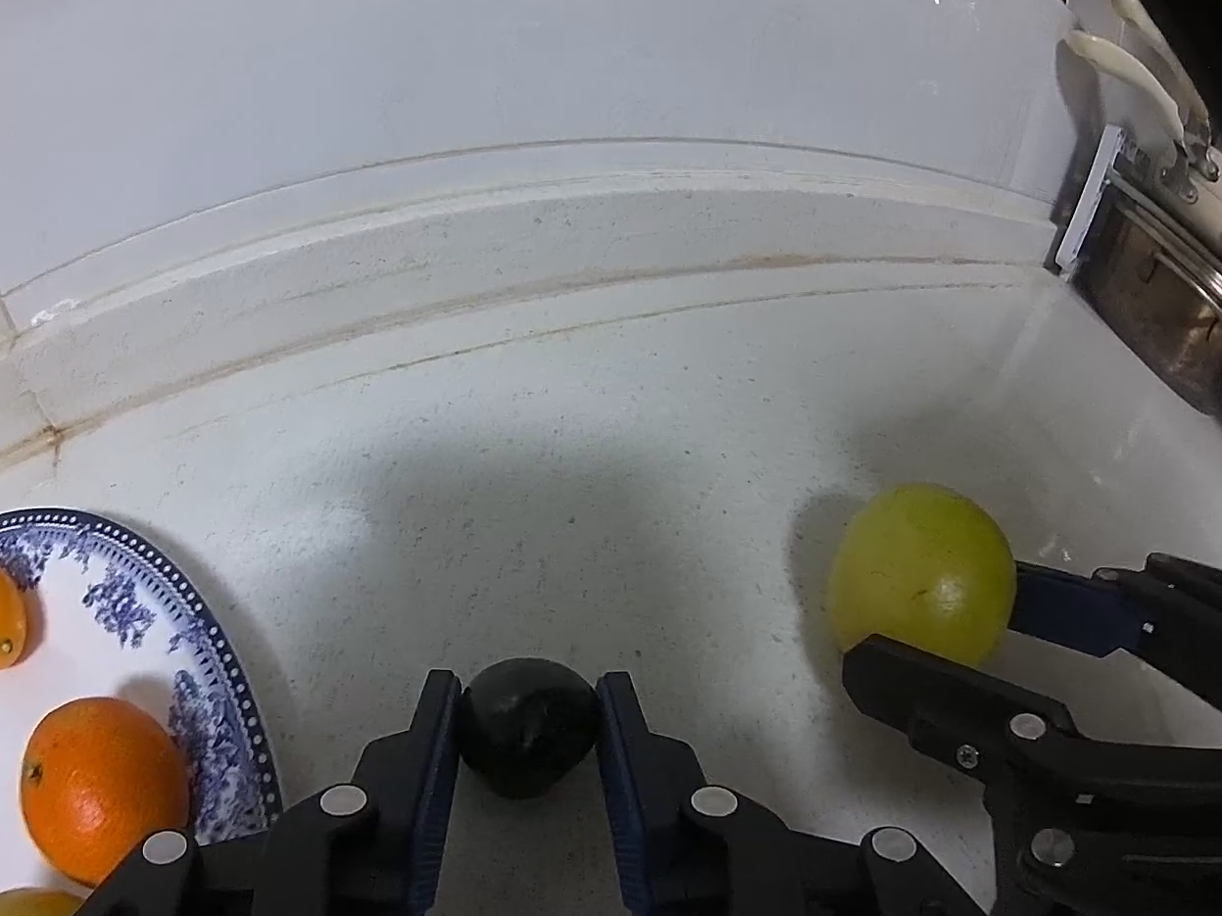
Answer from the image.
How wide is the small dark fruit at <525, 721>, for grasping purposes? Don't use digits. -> Three centimetres
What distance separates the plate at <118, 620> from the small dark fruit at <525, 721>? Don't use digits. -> Eleven centimetres
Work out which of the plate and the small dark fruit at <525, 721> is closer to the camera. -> The small dark fruit
